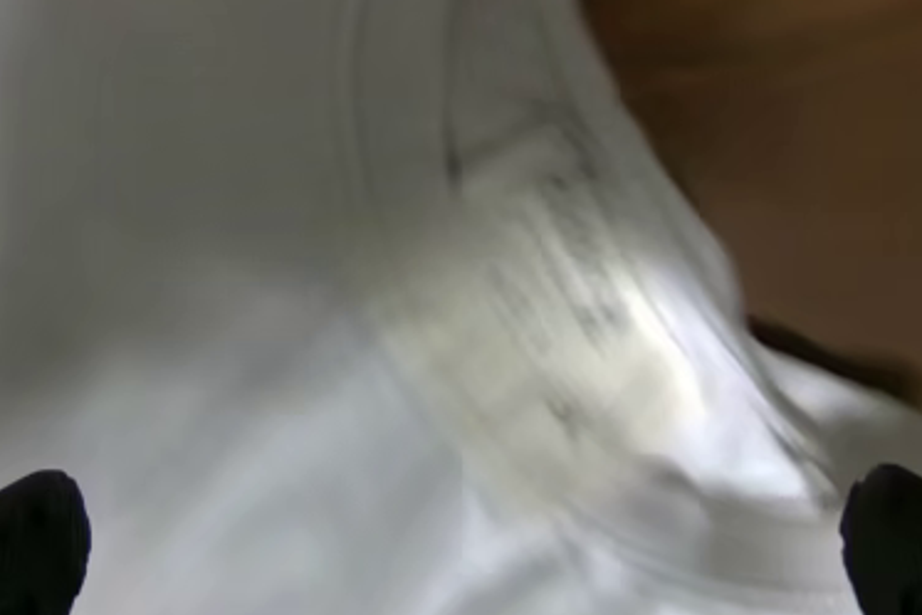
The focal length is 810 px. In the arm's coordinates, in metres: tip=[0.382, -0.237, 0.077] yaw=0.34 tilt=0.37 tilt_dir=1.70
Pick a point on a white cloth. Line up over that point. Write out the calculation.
White cloth: pixel (75, 181)
Going straight down, the gripper lands at: (431, 346)
Error right in the picture ≈ -0.075 m
Error up in the picture ≈ 0.036 m
Picture right, in the arm's axes = (cos(yaw), sin(yaw)) = (cos(0.34), sin(0.34)) = (0.943, 0.333)
Picture up, in the arm's axes = (-sin(yaw), cos(yaw)) = (-0.333, 0.943)
Move = error right × picture right + error up × picture up = -0.075 × (0.943, 0.333) + 0.036 × (-0.333, 0.943) = (-0.083, 0.009) m
Goal = tip + move = (0.382, -0.237) + (-0.083, 0.009) = (0.299, -0.228) m
Length of the move = √((-0.083)² + 0.009²) = 0.083 m
Lined up to begin with (within 0.02 m)? 0.083 ≥ 0.02, so no
